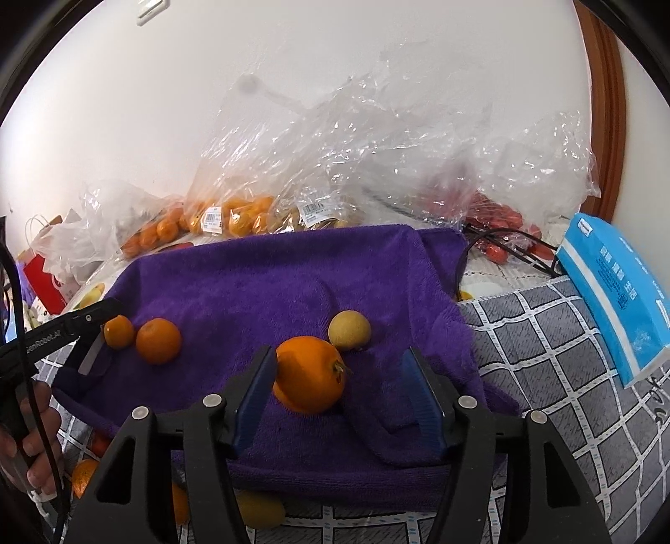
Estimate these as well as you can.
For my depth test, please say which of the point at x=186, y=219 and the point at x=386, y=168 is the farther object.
The point at x=186, y=219
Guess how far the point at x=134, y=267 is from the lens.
24.4 cm
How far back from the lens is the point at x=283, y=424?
13.1 cm
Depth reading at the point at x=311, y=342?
13.1 cm
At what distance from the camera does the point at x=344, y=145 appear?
24.0 cm
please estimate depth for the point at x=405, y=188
23.7 cm
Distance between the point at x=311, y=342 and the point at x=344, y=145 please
20.7 cm
